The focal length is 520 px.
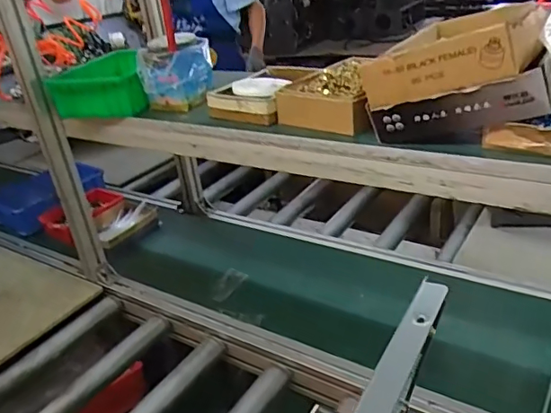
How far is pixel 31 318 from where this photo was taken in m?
1.28

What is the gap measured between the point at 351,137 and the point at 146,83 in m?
0.42

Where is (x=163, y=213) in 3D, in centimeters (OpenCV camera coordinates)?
(-31.1, 1.9, 144.6)

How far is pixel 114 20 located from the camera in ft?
8.22

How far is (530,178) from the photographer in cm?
57.7

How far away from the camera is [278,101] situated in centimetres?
78.6

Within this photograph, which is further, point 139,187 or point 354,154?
point 139,187

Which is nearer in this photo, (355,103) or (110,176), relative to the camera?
(355,103)

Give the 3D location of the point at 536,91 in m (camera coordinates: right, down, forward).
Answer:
(0.276, -0.122, 0.552)

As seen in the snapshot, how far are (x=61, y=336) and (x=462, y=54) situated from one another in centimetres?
94.8

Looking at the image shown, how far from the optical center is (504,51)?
0.54m

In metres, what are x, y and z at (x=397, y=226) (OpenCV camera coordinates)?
(0.302, 0.050, 1.289)

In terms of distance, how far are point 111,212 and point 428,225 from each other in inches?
43.11

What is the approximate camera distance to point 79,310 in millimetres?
1147

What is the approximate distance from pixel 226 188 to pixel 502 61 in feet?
4.20

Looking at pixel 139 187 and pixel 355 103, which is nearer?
pixel 355 103

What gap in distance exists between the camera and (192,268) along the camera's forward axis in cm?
112.0

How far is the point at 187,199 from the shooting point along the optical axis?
4.887 ft

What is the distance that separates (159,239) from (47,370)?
444 mm

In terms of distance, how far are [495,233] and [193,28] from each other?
5.807 feet

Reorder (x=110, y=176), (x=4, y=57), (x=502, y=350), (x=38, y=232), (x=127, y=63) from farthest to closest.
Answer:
(x=110, y=176)
(x=38, y=232)
(x=127, y=63)
(x=4, y=57)
(x=502, y=350)

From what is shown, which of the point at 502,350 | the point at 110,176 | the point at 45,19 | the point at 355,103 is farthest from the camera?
the point at 45,19

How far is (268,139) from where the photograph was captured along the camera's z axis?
0.80 m
